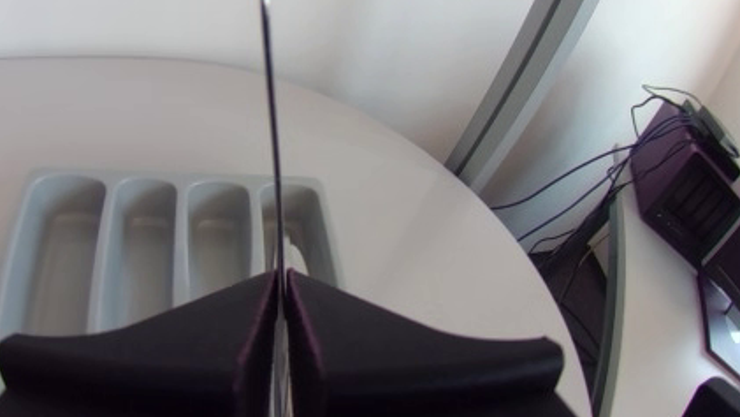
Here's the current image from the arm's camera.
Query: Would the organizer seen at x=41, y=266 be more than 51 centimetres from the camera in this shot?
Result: no
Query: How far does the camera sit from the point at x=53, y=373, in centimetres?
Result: 3.4
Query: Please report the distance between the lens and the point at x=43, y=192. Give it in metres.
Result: 0.273
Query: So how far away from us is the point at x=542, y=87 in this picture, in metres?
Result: 0.443
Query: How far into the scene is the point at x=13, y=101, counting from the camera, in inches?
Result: 14.3
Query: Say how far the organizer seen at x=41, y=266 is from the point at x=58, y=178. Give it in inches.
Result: 3.4
